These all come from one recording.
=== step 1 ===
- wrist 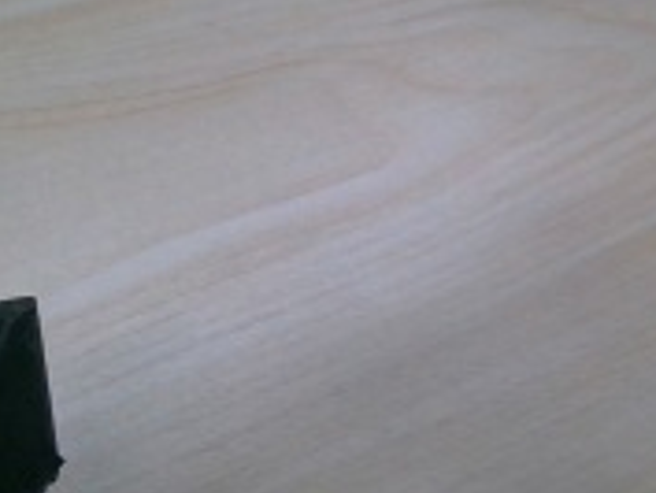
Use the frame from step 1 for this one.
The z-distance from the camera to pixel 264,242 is 13.7 cm.
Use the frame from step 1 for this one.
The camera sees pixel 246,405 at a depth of 12.3 cm.
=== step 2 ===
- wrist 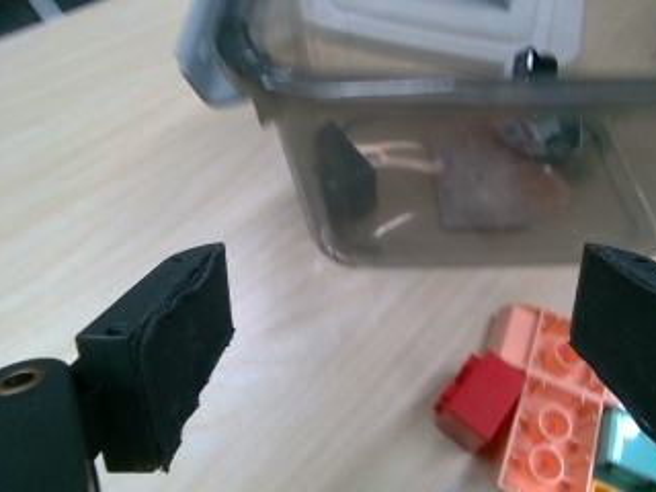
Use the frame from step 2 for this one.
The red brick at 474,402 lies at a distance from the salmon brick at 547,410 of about 3.4 cm.
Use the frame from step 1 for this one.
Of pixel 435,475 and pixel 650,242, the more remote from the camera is pixel 650,242.
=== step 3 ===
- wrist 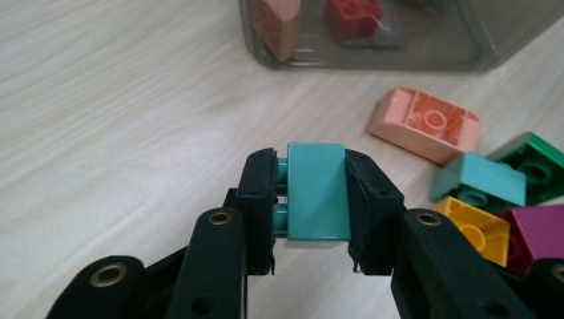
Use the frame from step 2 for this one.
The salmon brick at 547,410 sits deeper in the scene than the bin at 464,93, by 5.6 cm.
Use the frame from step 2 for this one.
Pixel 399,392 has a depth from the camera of 20.4 cm.
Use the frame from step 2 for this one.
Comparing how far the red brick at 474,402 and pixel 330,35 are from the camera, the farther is pixel 330,35.
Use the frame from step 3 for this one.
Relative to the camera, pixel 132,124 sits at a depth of 18.6 cm.
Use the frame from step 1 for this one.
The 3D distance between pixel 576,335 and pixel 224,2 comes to 9.6 cm.
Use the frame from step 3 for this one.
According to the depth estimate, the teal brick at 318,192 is 9.7 cm from the camera.
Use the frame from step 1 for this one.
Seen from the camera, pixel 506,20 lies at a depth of 16.5 cm.
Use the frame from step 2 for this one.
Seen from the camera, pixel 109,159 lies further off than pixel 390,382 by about 8.9 cm.
